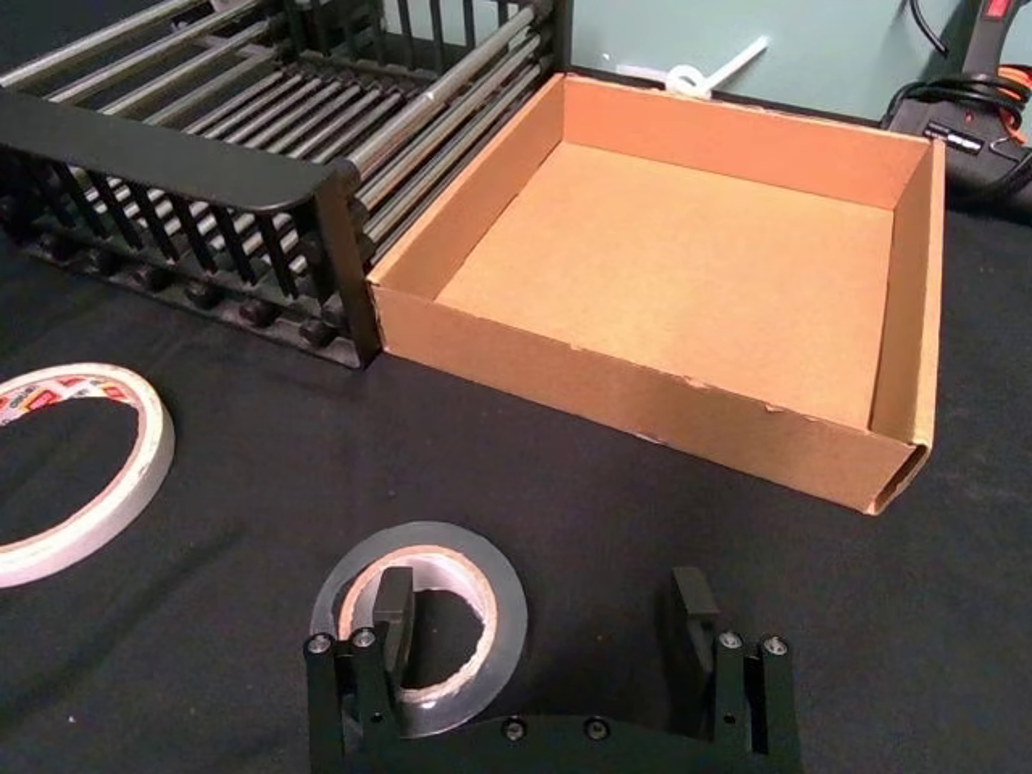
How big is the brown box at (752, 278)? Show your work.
True size ~ 20.3 cm
Endpoints: (457, 180), (937, 340)
Apparent size = sqrt((937 - 457)**2 + (340 - 180)**2) = 506 px
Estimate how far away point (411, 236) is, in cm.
26.2
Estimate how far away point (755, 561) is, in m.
0.207
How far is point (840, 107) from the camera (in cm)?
40.2
